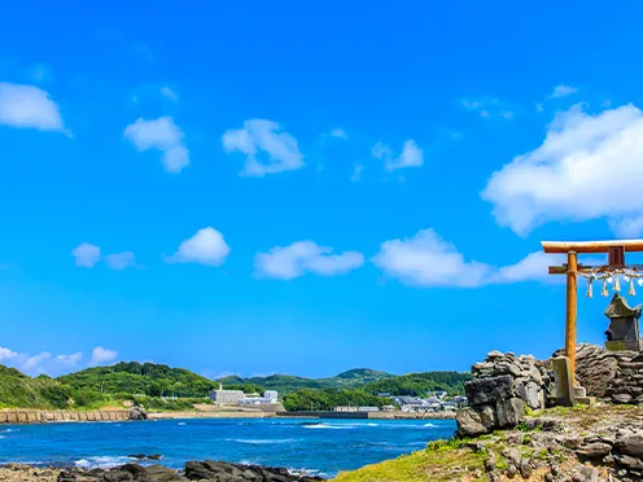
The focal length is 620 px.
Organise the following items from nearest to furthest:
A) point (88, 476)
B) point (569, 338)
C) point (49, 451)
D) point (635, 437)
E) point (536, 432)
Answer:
point (635, 437), point (536, 432), point (569, 338), point (88, 476), point (49, 451)

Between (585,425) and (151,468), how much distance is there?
40.5 metres

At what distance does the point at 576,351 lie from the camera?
22829 mm

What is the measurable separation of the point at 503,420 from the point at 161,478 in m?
33.7

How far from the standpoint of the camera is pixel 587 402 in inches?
814

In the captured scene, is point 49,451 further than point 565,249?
Yes

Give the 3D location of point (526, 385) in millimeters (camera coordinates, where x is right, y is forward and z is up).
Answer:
(6736, 19923, -4747)

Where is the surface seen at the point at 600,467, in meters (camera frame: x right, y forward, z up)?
(6.64, 14.32, -5.39)

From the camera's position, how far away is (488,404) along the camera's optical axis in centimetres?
1829

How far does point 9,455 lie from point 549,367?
227ft

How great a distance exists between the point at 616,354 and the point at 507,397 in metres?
6.79

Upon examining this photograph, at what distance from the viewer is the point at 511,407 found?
58.7 feet

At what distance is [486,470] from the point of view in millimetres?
15102

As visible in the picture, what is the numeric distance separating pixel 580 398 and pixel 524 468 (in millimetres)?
7581

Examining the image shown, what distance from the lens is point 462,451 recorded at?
17032 millimetres

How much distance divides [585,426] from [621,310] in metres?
8.44

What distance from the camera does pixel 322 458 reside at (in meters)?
71.5

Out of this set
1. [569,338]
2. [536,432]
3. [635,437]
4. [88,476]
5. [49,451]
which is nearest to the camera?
[635,437]

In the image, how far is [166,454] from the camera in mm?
77595

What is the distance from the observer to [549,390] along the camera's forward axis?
827 inches

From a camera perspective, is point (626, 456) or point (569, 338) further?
point (569, 338)

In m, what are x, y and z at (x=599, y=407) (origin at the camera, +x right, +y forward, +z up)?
(8.98, 19.43, -5.40)
